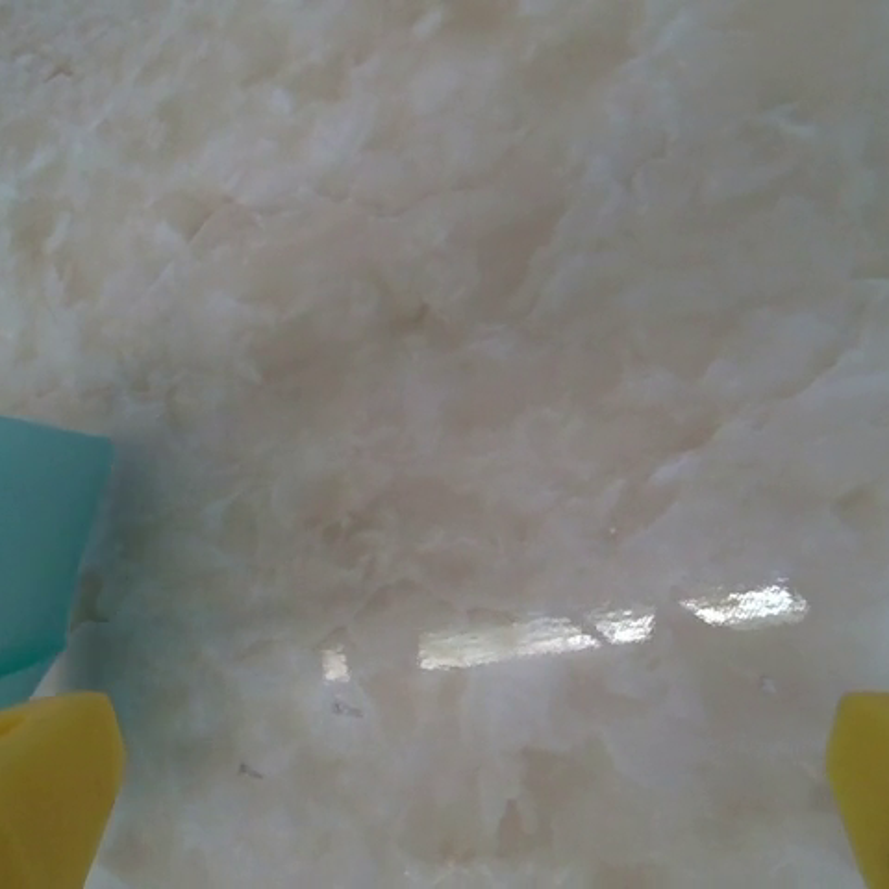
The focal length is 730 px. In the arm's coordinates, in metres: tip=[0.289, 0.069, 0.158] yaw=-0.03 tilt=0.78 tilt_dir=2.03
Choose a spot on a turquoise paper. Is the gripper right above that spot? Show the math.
Turquoise paper: pixel (23, 482)
Spot straight below the gripper: (674, 659)
Error right in the picture ≈ -0.241 m
Error up in the picture ≈ 0.066 m
Picture right, in the arm's axes = (cos(yaw), sin(yaw)) = (cos(-0.03), sin(-0.03)) = (1.000, -0.030)
Picture up, in the arm's axes = (-sin(yaw), cos(yaw)) = (0.030, 1.000)
Move = error right × picture right + error up × picture up = -0.241 × (1.000, -0.030) + 0.066 × (0.030, 1.000) = (-0.239, 0.073) m
New position = tip + move = (0.289, 0.069) + (-0.239, 0.073) = (0.050, 0.142) m
Length of the move = √((-0.239)² + 0.073²) = 0.250 m
Lined up (within 0.02 m)? 0.250 ≥ 0.02, so no
